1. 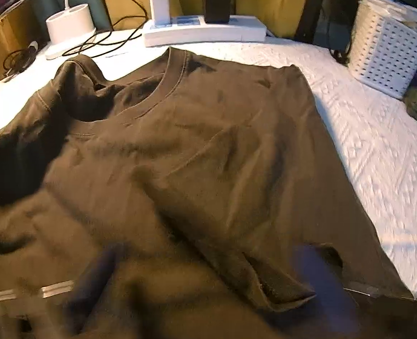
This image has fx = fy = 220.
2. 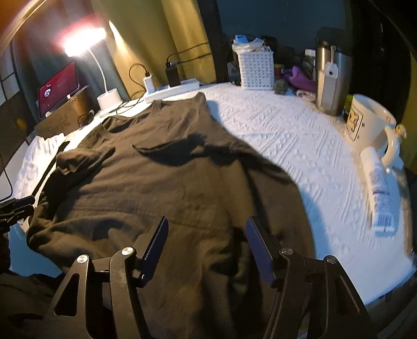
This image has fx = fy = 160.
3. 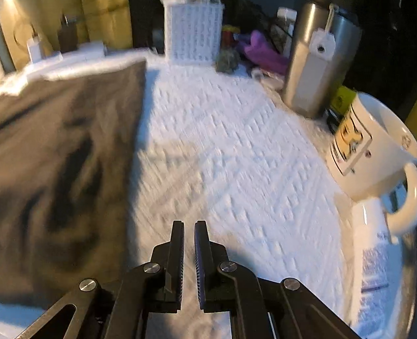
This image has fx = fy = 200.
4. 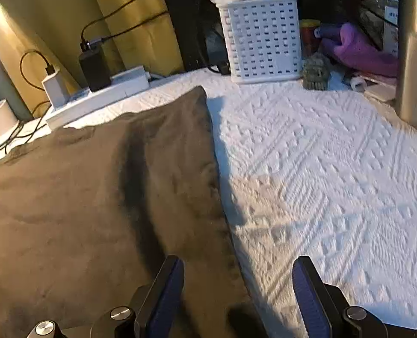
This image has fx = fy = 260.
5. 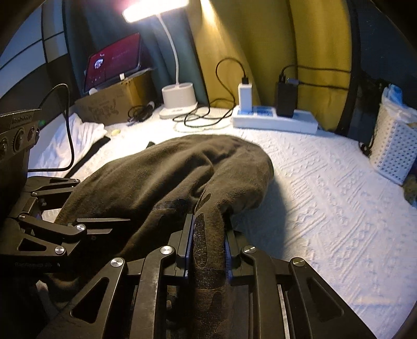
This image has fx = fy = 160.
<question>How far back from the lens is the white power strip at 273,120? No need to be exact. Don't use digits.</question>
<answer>Twenty-nine centimetres</answer>
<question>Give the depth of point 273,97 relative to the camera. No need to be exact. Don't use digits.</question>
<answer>Thirty-two centimetres</answer>
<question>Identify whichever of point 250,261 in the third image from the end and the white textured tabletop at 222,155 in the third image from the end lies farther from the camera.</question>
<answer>The white textured tabletop at 222,155 in the third image from the end</answer>
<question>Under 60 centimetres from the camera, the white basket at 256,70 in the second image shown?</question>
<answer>Yes</answer>
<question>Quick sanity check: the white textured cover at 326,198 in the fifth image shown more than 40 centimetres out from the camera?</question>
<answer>No</answer>
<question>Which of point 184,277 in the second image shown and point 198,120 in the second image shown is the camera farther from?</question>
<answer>Point 198,120 in the second image shown</answer>
